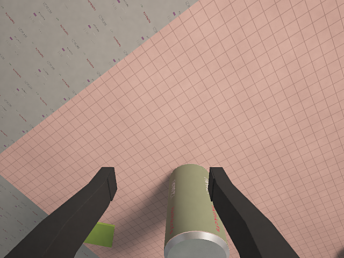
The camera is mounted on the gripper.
Camera distance of the tile near x=101, y=235?
Answer:
Approximately 343 mm
Distance of the can near x=192, y=217 from the lens?
Answer:
Approximately 184 mm
Depth-wise, how much farther is the point at x=55, y=27 than the point at x=203, y=58?
Answer:
Approximately 530 mm
I'm trying to tell which is farther from the camera, the point at x=325, y=248 or the point at x=231, y=109.
Answer:
The point at x=325, y=248
which one closer to camera, the point at x=224, y=5 or the point at x=236, y=116?
Answer:
The point at x=224, y=5
